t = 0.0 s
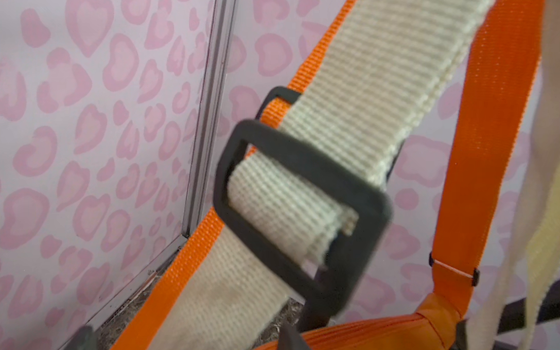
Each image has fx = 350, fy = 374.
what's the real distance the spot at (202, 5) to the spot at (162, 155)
253 mm.
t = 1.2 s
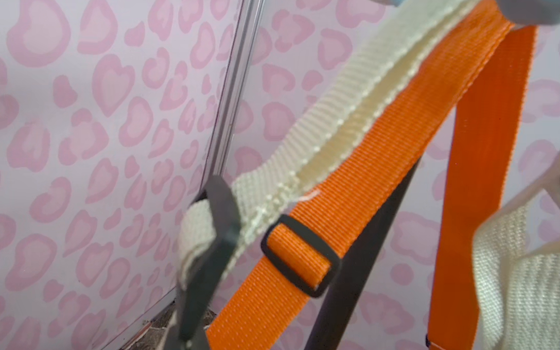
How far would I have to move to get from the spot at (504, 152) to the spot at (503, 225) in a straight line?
37 mm.
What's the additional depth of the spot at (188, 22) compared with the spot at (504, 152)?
298 mm.
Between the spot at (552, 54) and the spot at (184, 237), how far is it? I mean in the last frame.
603 mm.
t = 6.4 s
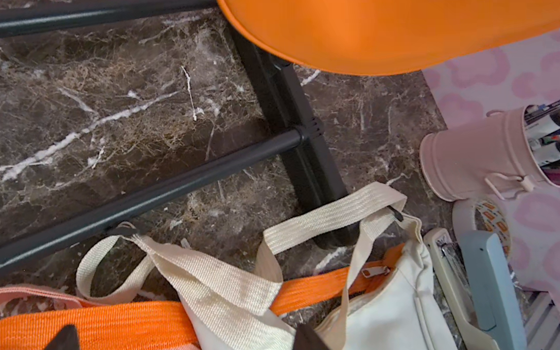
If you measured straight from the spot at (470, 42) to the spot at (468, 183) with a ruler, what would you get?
313 mm.
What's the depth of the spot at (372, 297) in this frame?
388 mm.
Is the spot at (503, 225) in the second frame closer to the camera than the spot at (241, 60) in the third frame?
Yes.
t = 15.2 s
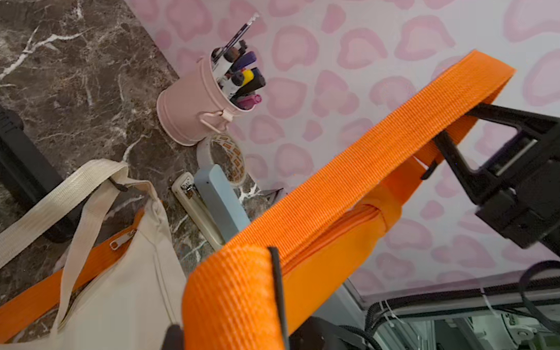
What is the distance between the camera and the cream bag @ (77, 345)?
265 mm.
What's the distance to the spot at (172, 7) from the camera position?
546 mm.
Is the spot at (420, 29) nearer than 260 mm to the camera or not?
No.
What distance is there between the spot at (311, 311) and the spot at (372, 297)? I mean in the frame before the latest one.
61 mm.
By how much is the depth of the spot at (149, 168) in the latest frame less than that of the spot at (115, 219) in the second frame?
72 mm.
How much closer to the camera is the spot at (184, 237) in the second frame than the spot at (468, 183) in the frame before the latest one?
416 mm.
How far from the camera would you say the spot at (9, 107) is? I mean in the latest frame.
297 mm.
